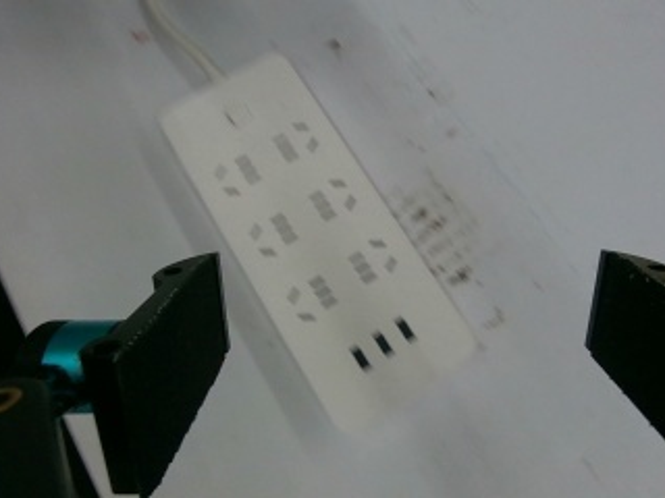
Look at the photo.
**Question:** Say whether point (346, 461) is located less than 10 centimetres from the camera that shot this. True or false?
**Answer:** false

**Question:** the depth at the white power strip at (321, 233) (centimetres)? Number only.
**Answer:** 25.0

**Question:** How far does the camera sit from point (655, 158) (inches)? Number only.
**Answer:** 10.9

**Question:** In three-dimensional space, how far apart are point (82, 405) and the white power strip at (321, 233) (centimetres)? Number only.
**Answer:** 18.5

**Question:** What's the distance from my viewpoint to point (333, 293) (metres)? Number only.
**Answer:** 0.241

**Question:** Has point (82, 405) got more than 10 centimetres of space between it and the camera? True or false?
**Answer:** false

